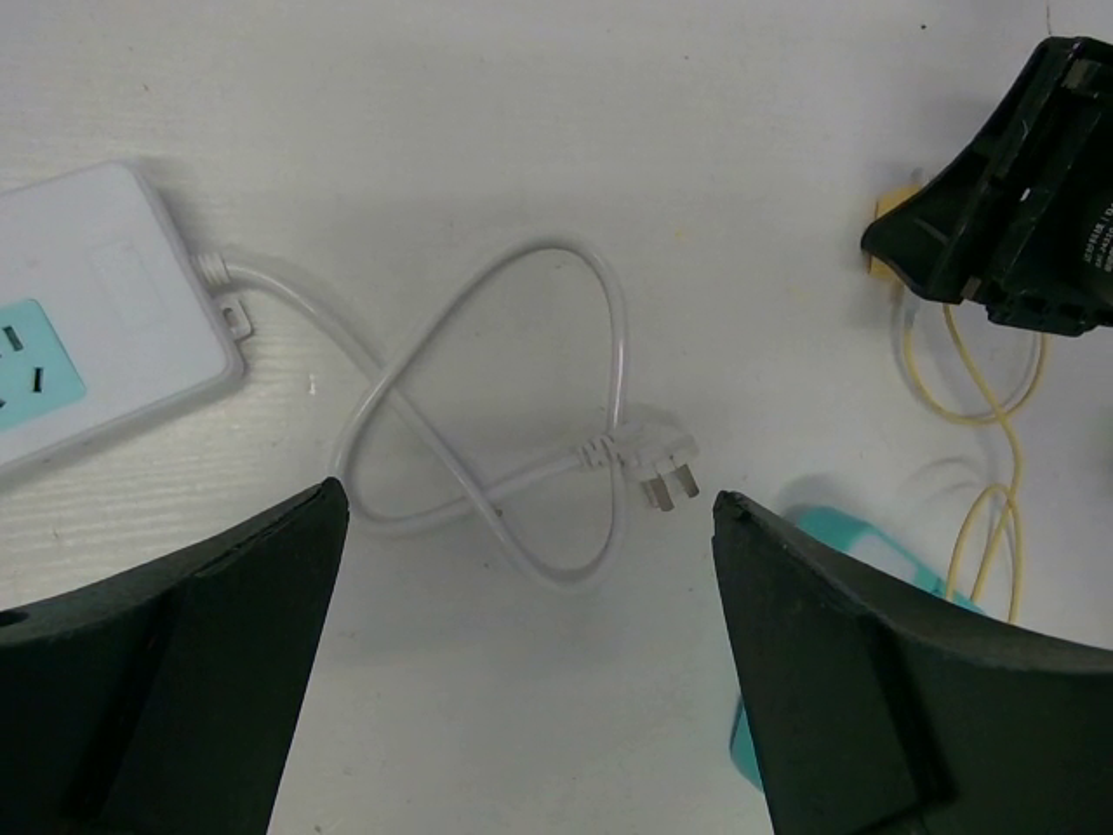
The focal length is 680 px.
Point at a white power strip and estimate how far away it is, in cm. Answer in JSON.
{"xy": [113, 334], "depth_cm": 21.6}
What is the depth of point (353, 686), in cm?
27.1
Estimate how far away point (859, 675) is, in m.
0.08
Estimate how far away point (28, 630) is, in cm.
7.0
